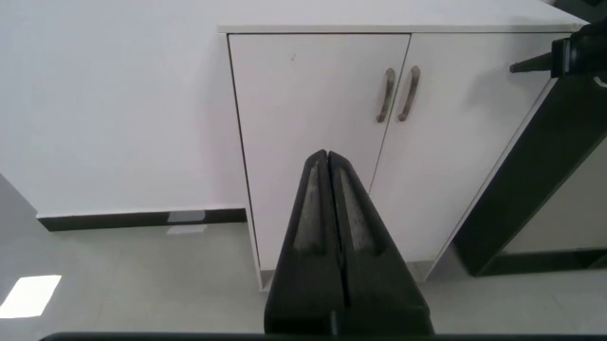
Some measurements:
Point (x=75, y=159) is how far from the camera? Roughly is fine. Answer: approximately 0.75 m
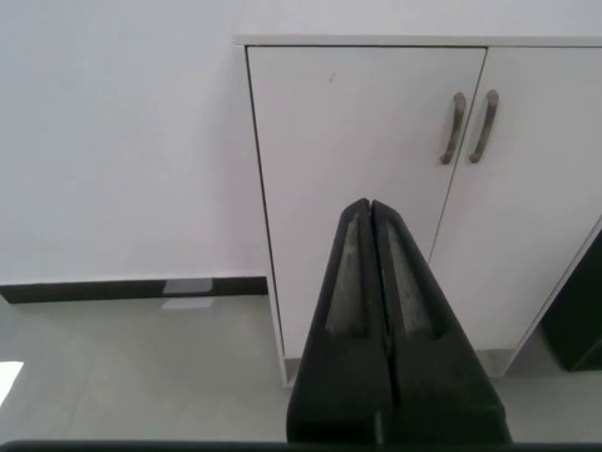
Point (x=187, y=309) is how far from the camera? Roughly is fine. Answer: approximately 0.99 m
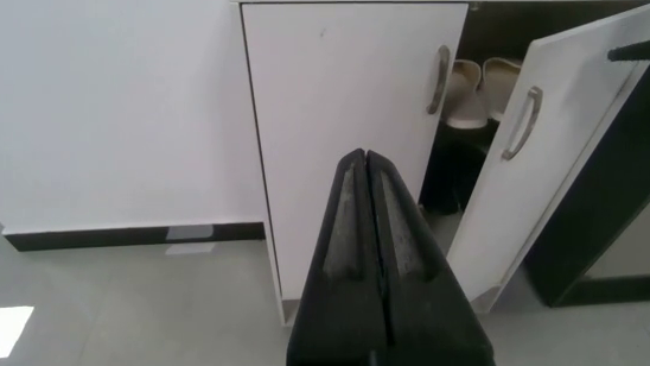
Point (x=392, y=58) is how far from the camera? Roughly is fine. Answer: approximately 0.43 m
